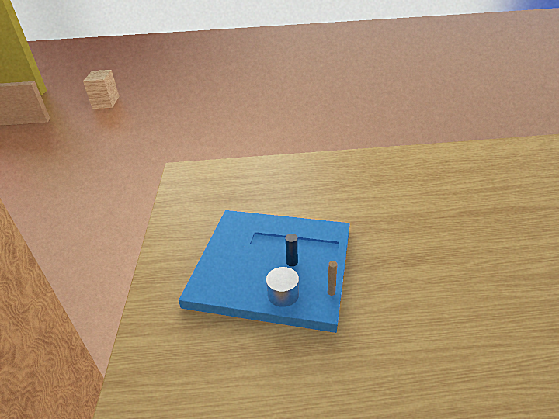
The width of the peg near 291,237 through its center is 1.5cm.
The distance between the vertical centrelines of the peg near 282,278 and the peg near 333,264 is 5.6cm.
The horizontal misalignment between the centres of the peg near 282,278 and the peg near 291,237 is 5.3cm.
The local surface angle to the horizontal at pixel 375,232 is 0 degrees.
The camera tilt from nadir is 52 degrees.
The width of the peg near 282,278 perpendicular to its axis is 3.6cm.
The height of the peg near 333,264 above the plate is 4.6cm.
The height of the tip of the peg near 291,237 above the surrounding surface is 4.2cm.
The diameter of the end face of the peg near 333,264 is 0.9cm.
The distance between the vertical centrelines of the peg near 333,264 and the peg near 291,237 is 6.7cm.
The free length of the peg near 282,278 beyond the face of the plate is 2.7cm.
